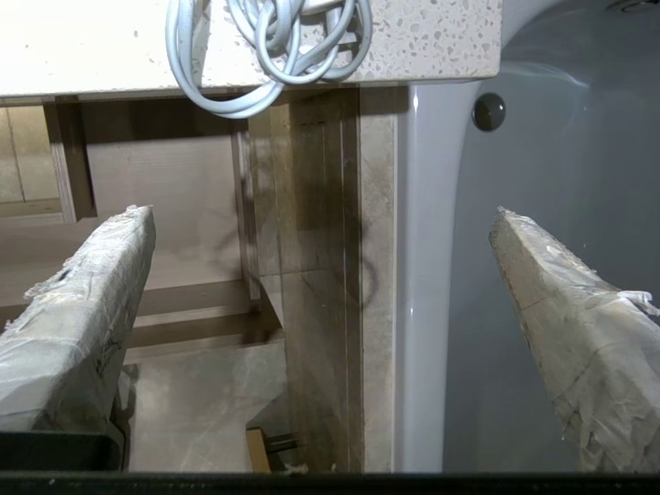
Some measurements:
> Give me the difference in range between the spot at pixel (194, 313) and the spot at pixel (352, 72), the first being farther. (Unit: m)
Estimated 0.51 m.
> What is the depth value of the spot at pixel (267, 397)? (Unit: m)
About 1.18 m.
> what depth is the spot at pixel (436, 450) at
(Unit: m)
I'd estimate 0.64 m.
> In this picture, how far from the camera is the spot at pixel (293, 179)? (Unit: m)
I'd say 0.86 m.
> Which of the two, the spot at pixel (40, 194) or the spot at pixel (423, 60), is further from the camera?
That's the spot at pixel (40, 194).
